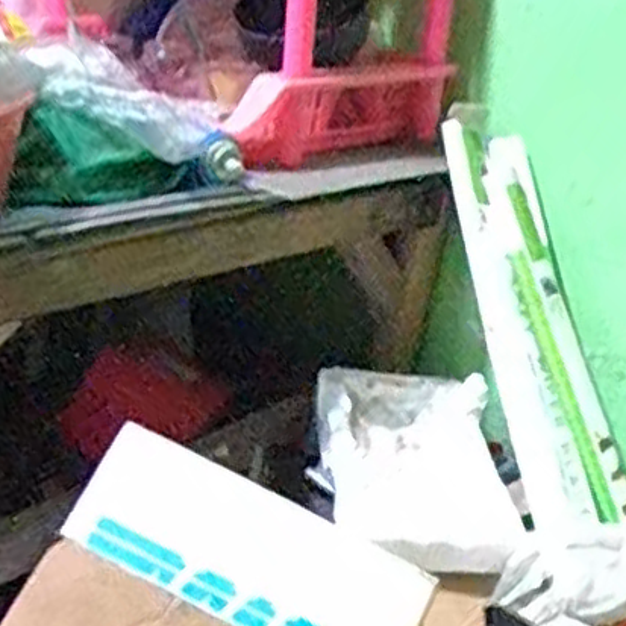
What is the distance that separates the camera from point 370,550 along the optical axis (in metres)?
0.730

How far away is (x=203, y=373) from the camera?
3.381ft

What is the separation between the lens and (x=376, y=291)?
1.108 meters

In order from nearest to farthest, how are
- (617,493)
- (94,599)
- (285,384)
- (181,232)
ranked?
(94,599), (181,232), (617,493), (285,384)

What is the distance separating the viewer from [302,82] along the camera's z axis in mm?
910

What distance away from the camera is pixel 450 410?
1.073 meters

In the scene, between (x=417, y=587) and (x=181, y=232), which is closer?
(x=417, y=587)

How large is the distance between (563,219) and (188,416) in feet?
1.524

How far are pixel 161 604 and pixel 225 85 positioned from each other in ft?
1.815

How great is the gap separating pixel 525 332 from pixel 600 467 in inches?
6.17

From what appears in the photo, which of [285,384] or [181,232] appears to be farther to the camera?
[285,384]

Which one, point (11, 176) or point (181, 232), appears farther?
point (181, 232)

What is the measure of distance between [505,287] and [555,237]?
105 millimetres

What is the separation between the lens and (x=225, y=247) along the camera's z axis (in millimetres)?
909

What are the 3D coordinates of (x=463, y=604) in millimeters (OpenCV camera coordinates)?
(146, 282, 925)

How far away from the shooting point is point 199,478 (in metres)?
0.735

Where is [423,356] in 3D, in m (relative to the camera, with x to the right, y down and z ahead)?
(0.143, 0.056, 1.215)

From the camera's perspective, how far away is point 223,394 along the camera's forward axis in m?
1.066

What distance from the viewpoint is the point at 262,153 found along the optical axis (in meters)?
0.921

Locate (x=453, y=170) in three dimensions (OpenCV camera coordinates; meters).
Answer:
(0.148, -0.150, 0.981)

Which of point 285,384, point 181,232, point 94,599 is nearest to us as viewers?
point 94,599

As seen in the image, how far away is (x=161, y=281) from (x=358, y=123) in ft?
0.956

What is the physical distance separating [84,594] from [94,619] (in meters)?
0.018
